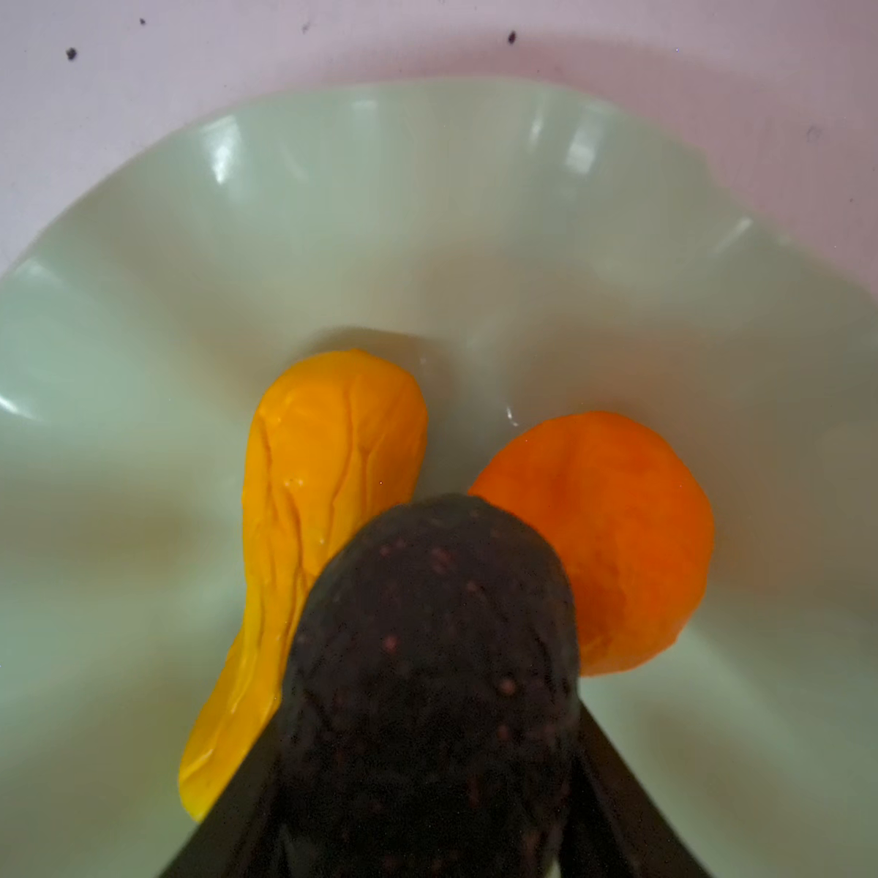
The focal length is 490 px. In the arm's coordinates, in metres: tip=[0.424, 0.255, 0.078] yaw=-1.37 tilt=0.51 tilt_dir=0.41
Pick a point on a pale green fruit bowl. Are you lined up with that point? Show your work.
Pale green fruit bowl: at (481, 230)
Going straight down, the gripper lands at: (419, 717)
Offset right in the image ≈ 0.012 m
Offset up in the image ≈ 0.094 m
Image right, in the arm's axes = (cos(yaw), sin(yaw)) = (cos(-1.37), sin(-1.37)) = (0.199, -0.980)
Image up, in the arm's axes = (-sin(yaw), cos(yaw)) = (0.980, 0.199)
Move = offset right × image right + offset up × image up = 0.012 × (0.199, -0.980) + 0.094 × (0.980, 0.199) = (0.095, 0.007) m
New position = tip + move = (0.424, 0.255) + (0.095, 0.007) = (0.519, 0.262) m
Length of the move = √(0.095² + 0.007²) = 0.095 m
Lined up (within 0.02 m)? 0.095 ≥ 0.02, so no
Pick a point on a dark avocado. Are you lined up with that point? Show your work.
Dark avocado: at (432, 705)
Going straight down, the gripper lands at: (419, 717)
Offset right in the image ≈ 0.005 m
Offset up in the image ≈ 0.016 m
Image right, in the arm's axes = (cos(yaw), sin(yaw)) = (cos(-1.37), sin(-1.37)) = (0.199, -0.980)
Image up, in the arm's axes = (-sin(yaw), cos(yaw)) = (0.980, 0.199)
Move = offset right × image right + offset up × image up = 0.005 × (0.199, -0.980) + 0.016 × (0.980, 0.199) = (0.017, -0.002) m
New position = tip + move = (0.424, 0.255) + (0.017, -0.002) = (0.441, 0.253) m
Length of the move = √(0.017² + (-0.002)²) = 0.017 m
Lined up (within 0.02 m)? 0.017 < 0.02, so yes
